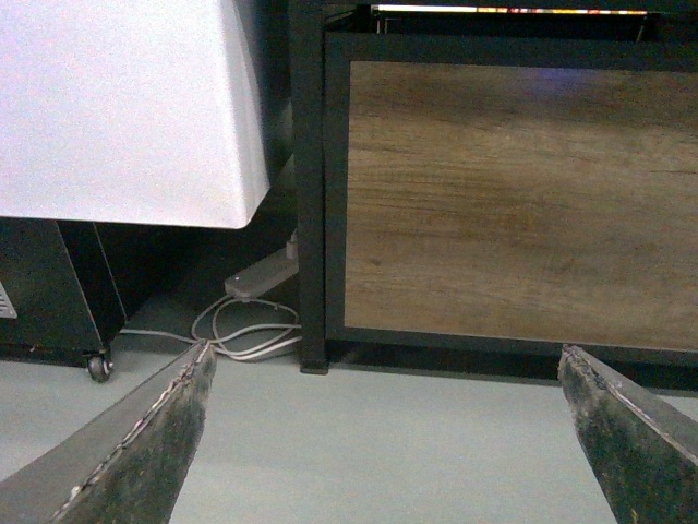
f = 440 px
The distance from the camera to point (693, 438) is 7.0 cm.
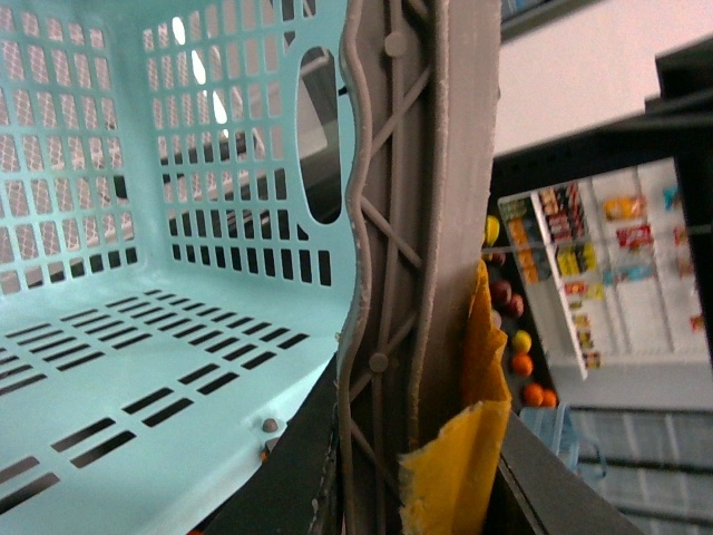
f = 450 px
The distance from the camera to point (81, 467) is 17.8 cm.
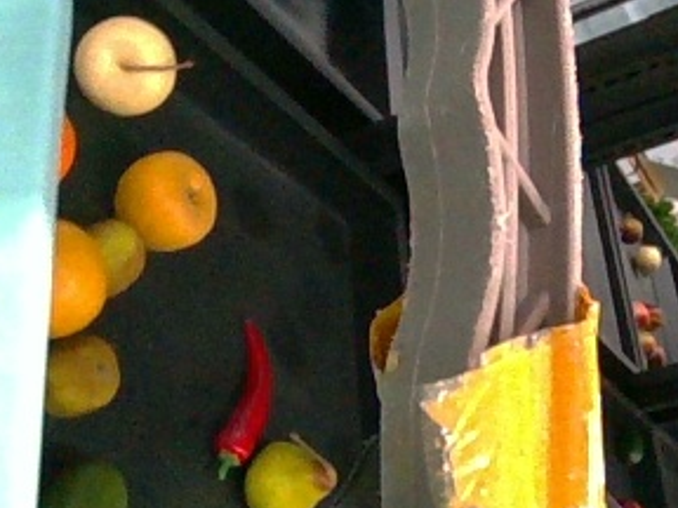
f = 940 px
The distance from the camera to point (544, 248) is 7.8 cm.
